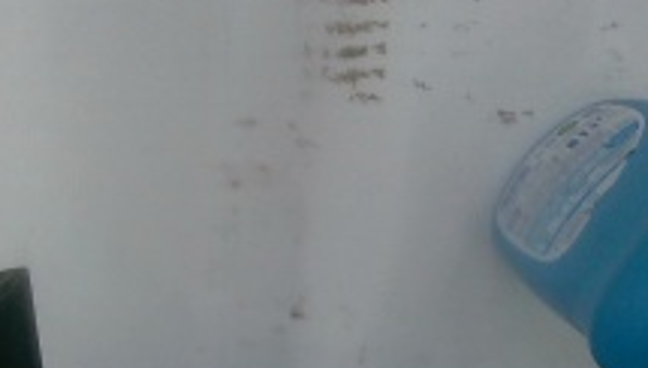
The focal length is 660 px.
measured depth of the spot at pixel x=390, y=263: 33.7 cm.
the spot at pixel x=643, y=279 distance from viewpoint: 16.8 cm.
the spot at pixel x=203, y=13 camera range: 32.3 cm.
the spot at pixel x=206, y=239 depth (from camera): 34.2 cm.
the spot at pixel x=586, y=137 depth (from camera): 26.7 cm.
